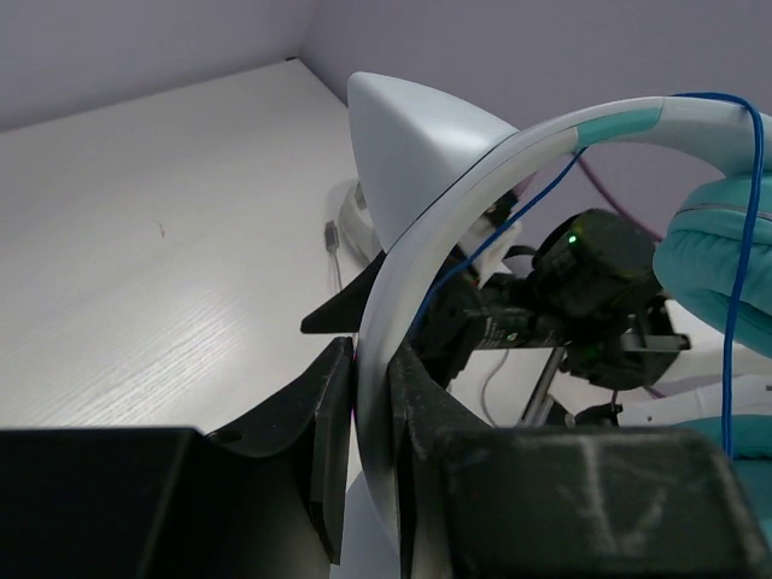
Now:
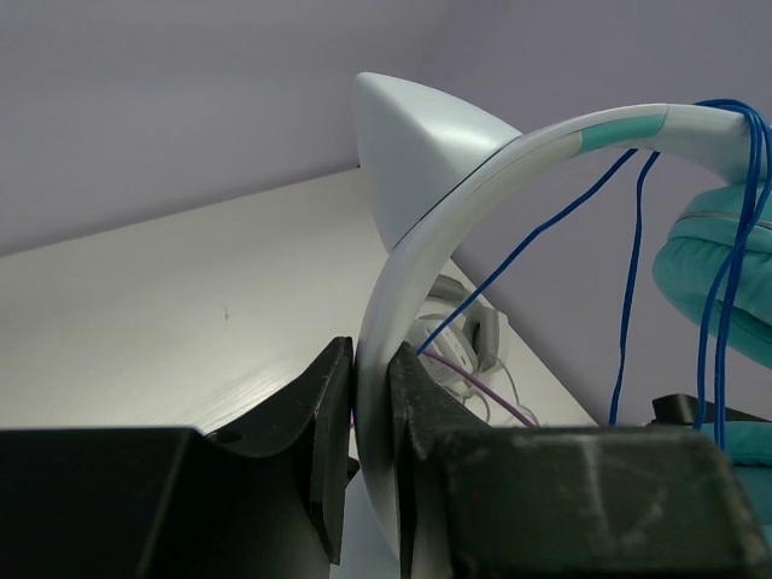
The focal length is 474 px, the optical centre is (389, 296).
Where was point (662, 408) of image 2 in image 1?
moved
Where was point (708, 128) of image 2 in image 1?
moved
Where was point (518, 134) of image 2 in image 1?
moved
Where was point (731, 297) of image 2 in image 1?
moved
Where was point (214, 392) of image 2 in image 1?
[163, 318]
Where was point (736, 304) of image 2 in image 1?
moved
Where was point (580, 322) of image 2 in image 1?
[538, 215]
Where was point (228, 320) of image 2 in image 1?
[166, 237]
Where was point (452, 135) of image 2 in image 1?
moved
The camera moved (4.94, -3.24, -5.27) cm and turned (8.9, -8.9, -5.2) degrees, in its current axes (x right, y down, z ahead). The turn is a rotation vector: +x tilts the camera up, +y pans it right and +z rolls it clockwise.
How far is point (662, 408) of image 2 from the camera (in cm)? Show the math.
Match in image 1: it moved, so can't triangulate
Depth ≈ 36.8 cm
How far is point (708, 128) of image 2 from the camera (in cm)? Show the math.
Match in image 1: it moved, so can't triangulate
Depth ≈ 12.5 cm
